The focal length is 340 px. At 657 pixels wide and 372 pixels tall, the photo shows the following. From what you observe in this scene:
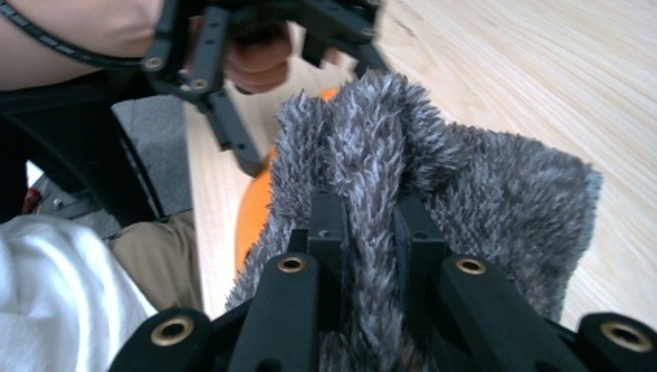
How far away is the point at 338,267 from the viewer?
7.3cm

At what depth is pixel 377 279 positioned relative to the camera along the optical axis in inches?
3.06

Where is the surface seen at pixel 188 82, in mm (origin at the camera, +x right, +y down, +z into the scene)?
(-66, -49, 159)

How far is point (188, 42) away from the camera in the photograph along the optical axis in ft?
0.56

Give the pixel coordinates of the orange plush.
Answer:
(256, 205)

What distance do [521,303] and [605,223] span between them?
20.8 cm

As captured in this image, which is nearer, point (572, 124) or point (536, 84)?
point (572, 124)

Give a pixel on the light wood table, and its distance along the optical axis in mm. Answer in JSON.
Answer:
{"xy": [543, 70], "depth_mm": 307}

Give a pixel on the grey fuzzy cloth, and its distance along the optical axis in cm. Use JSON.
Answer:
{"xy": [465, 186], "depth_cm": 9.7}

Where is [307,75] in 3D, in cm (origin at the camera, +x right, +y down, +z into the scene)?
(-2.2, -11.9, 36.1)

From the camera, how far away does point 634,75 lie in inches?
11.22

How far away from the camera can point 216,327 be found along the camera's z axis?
0.06m

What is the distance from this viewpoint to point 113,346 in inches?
10.55

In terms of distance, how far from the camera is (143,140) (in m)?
1.45

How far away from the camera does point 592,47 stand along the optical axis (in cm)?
31.6

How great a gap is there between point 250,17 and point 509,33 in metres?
0.29

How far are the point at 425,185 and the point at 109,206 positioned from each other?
0.53m

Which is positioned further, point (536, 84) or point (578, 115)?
point (536, 84)

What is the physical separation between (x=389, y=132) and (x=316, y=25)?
12.8 centimetres

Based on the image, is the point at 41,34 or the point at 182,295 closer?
the point at 41,34
